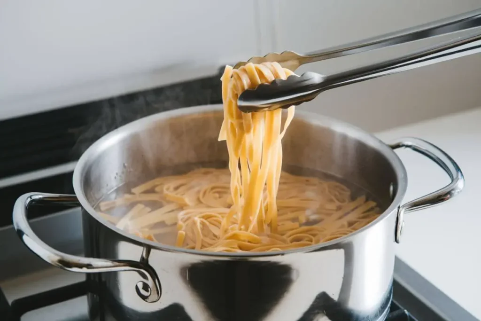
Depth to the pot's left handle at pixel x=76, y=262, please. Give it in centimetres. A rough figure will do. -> 57 cm
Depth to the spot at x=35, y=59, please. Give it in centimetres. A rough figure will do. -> 74 cm
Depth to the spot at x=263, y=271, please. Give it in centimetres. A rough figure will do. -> 56 cm
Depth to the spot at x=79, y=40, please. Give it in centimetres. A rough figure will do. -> 76 cm
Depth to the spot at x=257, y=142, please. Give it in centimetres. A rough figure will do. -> 69 cm
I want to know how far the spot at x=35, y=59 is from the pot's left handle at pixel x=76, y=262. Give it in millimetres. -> 236 mm
